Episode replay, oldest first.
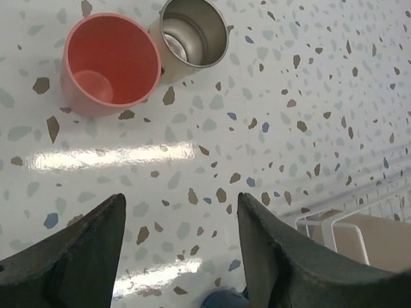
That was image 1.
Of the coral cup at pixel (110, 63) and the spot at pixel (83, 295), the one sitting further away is the coral cup at pixel (110, 63).
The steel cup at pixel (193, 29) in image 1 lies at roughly 38.3 cm from the camera.
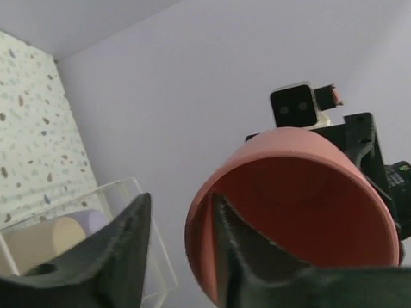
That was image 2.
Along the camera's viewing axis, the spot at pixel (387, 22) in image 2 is 75.4 cm out.
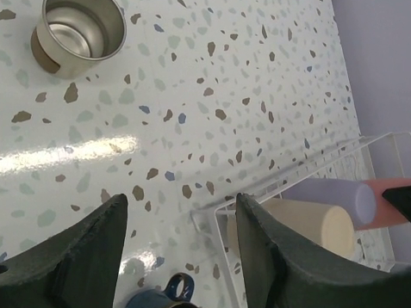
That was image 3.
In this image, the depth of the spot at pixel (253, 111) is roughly 54.8 cm.
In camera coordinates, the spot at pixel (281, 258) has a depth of 7.9 cm.
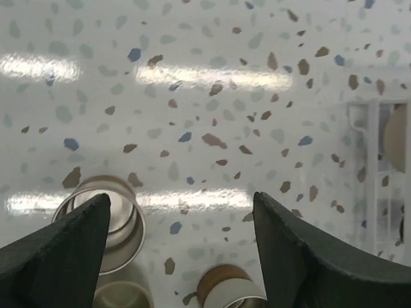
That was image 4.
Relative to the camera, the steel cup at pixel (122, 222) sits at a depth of 36.6 cm.
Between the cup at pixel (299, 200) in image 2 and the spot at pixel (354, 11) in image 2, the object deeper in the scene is the spot at pixel (354, 11) in image 2.
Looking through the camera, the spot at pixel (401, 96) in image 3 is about 71.3 cm away.
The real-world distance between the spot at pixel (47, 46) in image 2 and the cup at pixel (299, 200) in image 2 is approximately 80.6 cm.
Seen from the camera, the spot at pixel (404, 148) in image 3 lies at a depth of 72.0 cm.
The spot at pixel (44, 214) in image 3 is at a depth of 34.0 cm.
